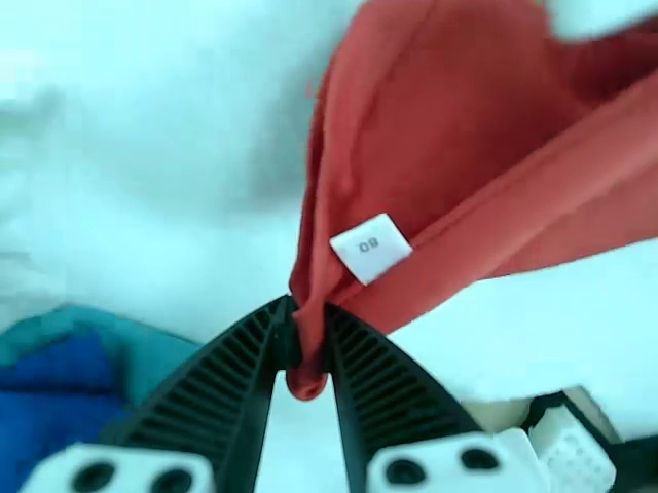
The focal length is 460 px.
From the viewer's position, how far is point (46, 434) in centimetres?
15.8

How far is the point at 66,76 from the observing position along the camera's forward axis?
0.154 metres

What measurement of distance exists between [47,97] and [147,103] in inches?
1.28

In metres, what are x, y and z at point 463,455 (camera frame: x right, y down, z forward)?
(0.022, 0.034, 0.075)

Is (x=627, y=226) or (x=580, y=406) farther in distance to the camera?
(x=580, y=406)

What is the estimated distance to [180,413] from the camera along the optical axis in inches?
3.44

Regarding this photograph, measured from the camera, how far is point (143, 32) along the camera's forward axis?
0.149m

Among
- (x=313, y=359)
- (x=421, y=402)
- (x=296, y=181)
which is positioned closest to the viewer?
(x=421, y=402)

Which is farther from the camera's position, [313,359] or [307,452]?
[307,452]

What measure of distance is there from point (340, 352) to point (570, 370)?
0.174m

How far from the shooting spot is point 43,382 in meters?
0.169

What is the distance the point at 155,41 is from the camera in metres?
0.151

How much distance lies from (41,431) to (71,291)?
60 millimetres

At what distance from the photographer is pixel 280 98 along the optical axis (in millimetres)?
162

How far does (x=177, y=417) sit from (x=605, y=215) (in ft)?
0.544

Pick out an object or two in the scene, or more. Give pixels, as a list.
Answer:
- red shirt [432,134]
- small white tag [370,247]

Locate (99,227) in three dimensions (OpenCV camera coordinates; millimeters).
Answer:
(-90, -7, 182)

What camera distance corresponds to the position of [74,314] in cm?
19.5
